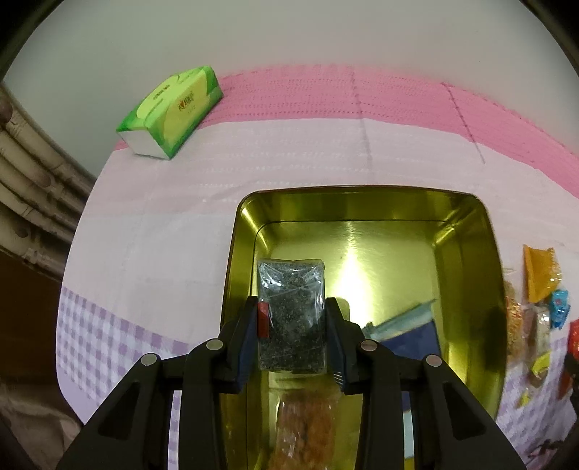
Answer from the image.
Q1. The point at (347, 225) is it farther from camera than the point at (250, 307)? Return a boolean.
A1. true

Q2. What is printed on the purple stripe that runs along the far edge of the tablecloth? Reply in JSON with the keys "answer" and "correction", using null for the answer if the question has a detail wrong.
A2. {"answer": null, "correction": "The stripe along the far edge of the tablecloth is pink, not purple."}

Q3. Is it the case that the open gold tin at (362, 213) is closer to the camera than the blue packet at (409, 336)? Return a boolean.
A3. false

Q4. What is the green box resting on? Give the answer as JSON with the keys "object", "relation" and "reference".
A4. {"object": "green box", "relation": "on", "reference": "tablecloth"}

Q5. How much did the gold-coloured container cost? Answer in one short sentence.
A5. The photo can't show what the container cost.

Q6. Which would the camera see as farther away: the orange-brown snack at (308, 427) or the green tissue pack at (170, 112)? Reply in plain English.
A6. the green tissue pack

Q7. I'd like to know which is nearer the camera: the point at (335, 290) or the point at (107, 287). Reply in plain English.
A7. Pretty sure it's the point at (335, 290).

